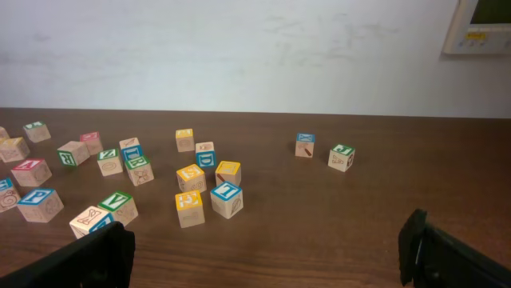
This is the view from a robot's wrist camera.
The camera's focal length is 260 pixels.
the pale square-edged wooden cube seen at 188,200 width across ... 0.030 metres
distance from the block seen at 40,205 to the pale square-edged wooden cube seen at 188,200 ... 0.185 metres
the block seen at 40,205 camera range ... 0.319 metres
